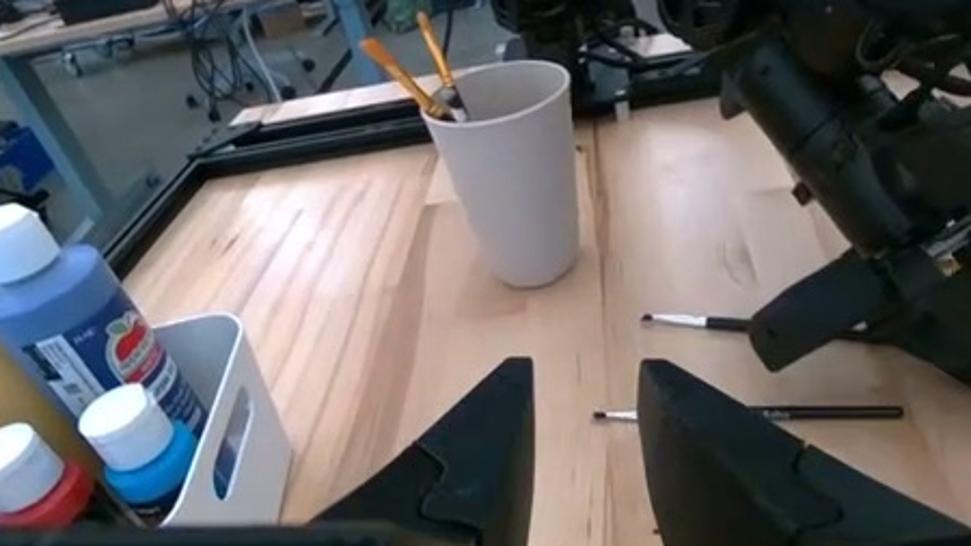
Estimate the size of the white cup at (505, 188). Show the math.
Physical size: about 13.4 cm
Endpoints: (494, 65), (515, 286)
Apparent size = sqrt((515 - 494)^2 + (286 - 65)^2) = 222 px
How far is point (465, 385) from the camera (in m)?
0.385
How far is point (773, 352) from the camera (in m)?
0.307
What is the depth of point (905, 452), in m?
0.298
